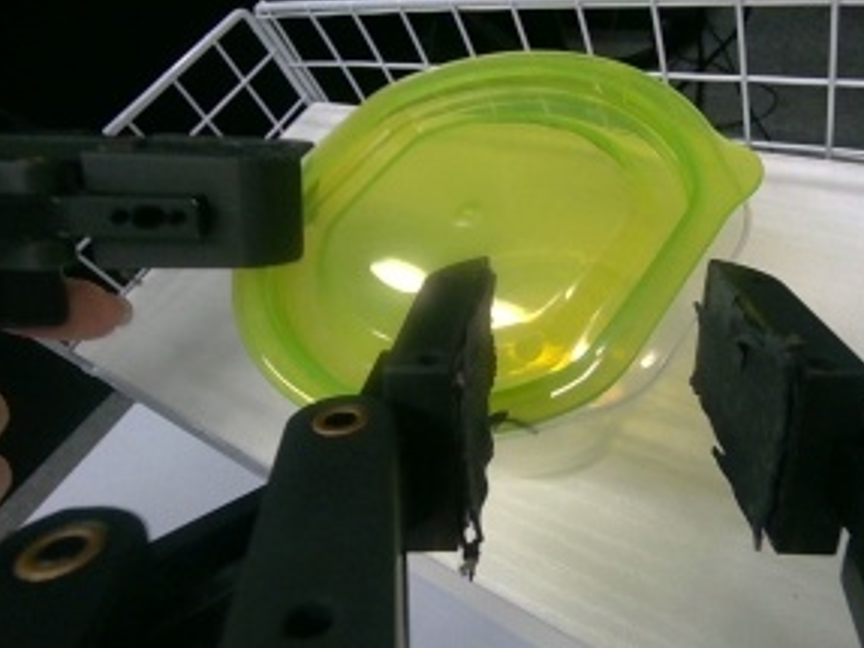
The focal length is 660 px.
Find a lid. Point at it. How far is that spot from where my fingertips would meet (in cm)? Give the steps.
Where the fingertips would meet: pixel (583, 324), depth ≈ 11.2 cm
Lid: pixel (498, 227), depth ≈ 14.2 cm
Forward = object depth - fingertip depth = 14.2 - 11.2 = 3.0 cm
Right of the fingertips ≈ -1.6 cm
Down from the fingertips ≈ -1.9 cm
Total distance = √(forward² + right² + down²) = √(3.0² + (-1.6)² + (-1.9)²) = 3.9 cm
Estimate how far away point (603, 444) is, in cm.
16.4
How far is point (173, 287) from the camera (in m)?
0.256
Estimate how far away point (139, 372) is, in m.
0.232
